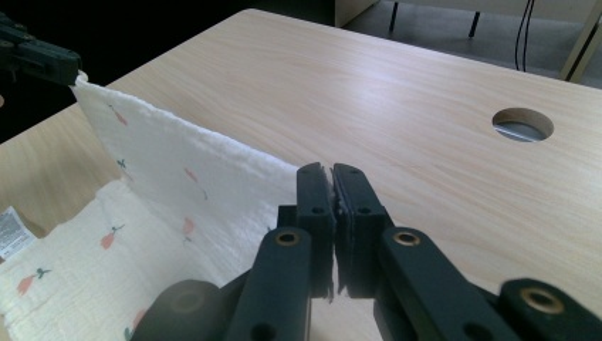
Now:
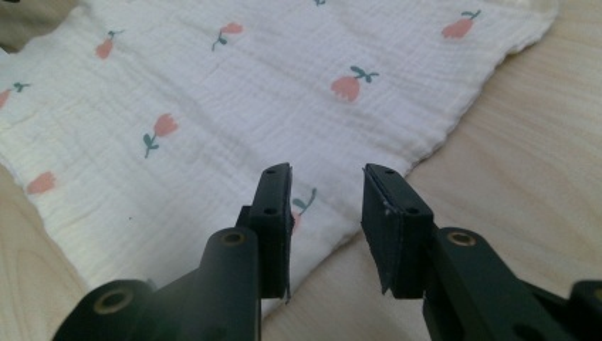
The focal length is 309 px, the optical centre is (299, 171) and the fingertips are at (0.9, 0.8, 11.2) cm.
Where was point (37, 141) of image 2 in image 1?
[46, 328]
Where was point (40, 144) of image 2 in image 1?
[48, 331]
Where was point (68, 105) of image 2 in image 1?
[75, 294]
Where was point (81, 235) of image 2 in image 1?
out of view
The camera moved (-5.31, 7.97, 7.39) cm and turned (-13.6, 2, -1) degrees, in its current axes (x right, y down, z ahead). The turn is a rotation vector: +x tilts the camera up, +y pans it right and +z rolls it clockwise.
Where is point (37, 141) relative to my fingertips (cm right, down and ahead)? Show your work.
Match in image 1: (46, 328)
Lens distortion: small
With the camera's turn undone = (46, 328) rotated by (13.6, -2, 1) degrees = (48, 243)
Disparity in y = 243 − 141 = 102 px
Pixels from centre = 243 − 171 = 72 px
Depth = (focal length × move down − pixels from centre × move ahead) ÷ disparity = (309 × 7.97 − 72 × 7.39) ÷ 102 = (2462.73 − 532.08) ÷ 102 = 1930.65 ÷ 102 = 18.9 cm
Right of the camera ≈ -16.2 cm
Down from the camera ≈ -1.9 cm
From the fingertips = (right, down, depth) − fingertips = (-16.2, -1.9, 18.9) − (0.9, 0.8, 11.2) = (-17.1, -2.7, 7.7) cm
If I closed now, would that point be between the fingertips? no
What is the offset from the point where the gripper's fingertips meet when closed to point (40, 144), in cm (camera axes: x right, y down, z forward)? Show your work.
Match in image 1: (48, 331)
Lens distortion: small
With the camera's turn undone = (48, 331) rotated by (13.6, -2, 1) degrees = (50, 246)
Disparity in y = 246 − 144 = 102 px
Pixels from centre = 246 − 171 = 75 px
Depth = (focal length × move down − pixels from centre × move ahead) ÷ disparity = (309 × 7.97 − 75 × 7.39) ÷ 102 = (2462.73 − 554.25) ÷ 102 = 1908.48 ÷ 102 = 18.7 cm
Right of the camera ≈ -15.9 cm
Down from the camera ≈ -1.7 cm
From the fingertips = (right, down, depth) − fingertips = (-15.9, -1.7, 18.7) − (0.9, 0.8, 11.2) = (-16.8, -2.5, 7.5) cm
If I closed now, would that point be between the fingertips? no
